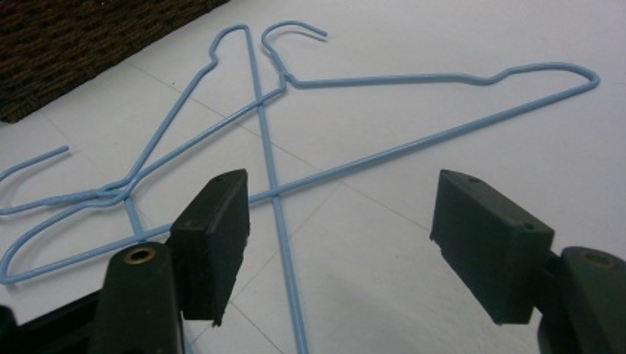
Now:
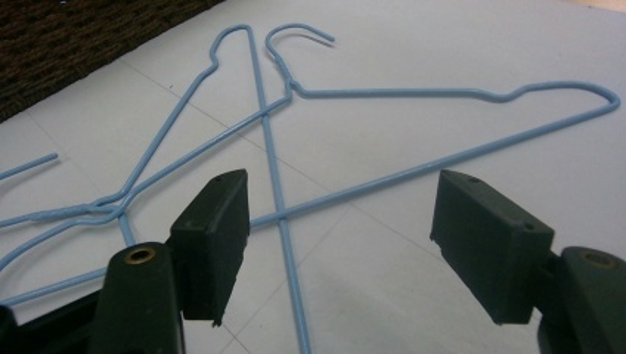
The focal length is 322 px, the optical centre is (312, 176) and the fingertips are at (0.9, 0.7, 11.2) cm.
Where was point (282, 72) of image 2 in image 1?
[277, 66]
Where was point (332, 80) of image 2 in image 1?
[325, 71]
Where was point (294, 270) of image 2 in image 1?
[286, 243]
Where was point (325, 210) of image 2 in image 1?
[316, 187]
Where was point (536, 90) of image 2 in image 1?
[519, 73]
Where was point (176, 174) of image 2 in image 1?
[177, 160]
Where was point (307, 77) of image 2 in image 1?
[301, 69]
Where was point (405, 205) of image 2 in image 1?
[391, 180]
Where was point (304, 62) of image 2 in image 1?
[298, 56]
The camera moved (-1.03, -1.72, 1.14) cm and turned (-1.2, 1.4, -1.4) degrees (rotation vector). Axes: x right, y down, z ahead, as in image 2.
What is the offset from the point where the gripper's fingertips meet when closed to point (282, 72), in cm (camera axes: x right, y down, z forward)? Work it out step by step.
In image 1: (277, 66)
Lens distortion: small
Without the rotation = (277, 66) rotated by (1.2, -1.4, 1.4) degrees = (272, 57)
Shift in y = 57 - 72 = -15 px
Pixels from centre = 57 - 176 = -119 px
Depth = (focal length · move down - pixels from centre · move ahead) / shift = (322 · (-1.72) - (-119) · 1.14) / (-15) = (-553.84 - (-135.66)) / (-15) = -418.18 / (-15) = 27.9 cm
Right of the camera = (x - centre x) · depth / focal length = (282 - 312) · 27.9 / 322 = -2.6 cm
Down from the camera = (y - centre y) · depth / focal length = (72 - 176) · 27.9 / 322 = -9.0 cm
From the fingertips = (right, down, depth) - fingertips = (-2.6, -9.0, 27.9) - (0.9, 0.7, 11.2) = (-3.5, -9.7, 16.7) cm
If I closed now, would that point be between the fingertips? no
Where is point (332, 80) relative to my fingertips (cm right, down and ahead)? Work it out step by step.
In image 1: (325, 71)
Lens distortion: small
Without the rotation = (325, 71) rotated by (1.2, -1.4, 1.4) degrees = (320, 64)
Shift in y = 64 - 80 = -16 px
Pixels from centre = 64 - 176 = -112 px
Depth = (focal length · move down - pixels from centre · move ahead) / shift = (322 · (-1.72) - (-112) · 1.14) / (-16) = (-553.84 - (-127.68)) / (-16) = -426.16 / (-16) = 26.6 cm
Right of the camera = (x - centre x) · depth / focal length = (332 - 312) · 26.6 / 322 = 1.7 cm
Down from the camera = (y - centre y) · depth / focal length = (80 - 176) · 26.6 / 322 = -7.9 cm
From the fingertips = (right, down, depth) - fingertips = (1.7, -7.9, 26.6) - (0.9, 0.7, 11.2) = (0.8, -8.6, 15.4) cm
If I closed now, would that point be between the fingertips? no
